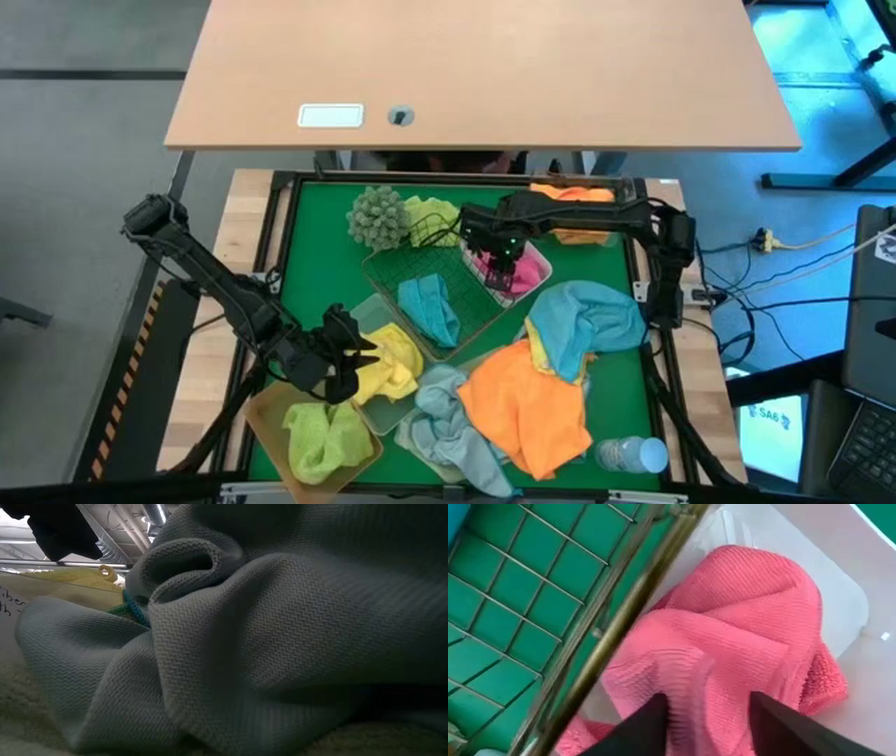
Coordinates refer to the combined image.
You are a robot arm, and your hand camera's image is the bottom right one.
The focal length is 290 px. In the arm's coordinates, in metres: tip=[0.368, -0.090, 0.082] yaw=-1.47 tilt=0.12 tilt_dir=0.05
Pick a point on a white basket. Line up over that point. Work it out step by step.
White basket: at (892, 680)
Spot straight below the gripper: (694, 660)
Gap right in the picture ≈ 0.101 m
Gap up in the picture ≈ 0.000 m
Picture right, in the arm's axes = (cos(yaw), sin(yaw)) = (cos(-1.47), sin(-1.47)) = (0.101, -0.995)
Picture up, in the arm's axes = (-sin(yaw), cos(yaw)) = (0.995, 0.101)
Move = gap right × picture right + gap up × picture up = 0.101 × (0.101, -0.995) + 0.000 × (0.995, 0.101) = (0.010, -0.100) m
Target = tip + move = (0.368, -0.090) + (0.010, -0.100) = (0.378, -0.190) m
Length of the move = √(0.010² + (-0.100)²) = 0.100 m
Lined up already (within 0.02 m)? 0.100 ≥ 0.02, so no
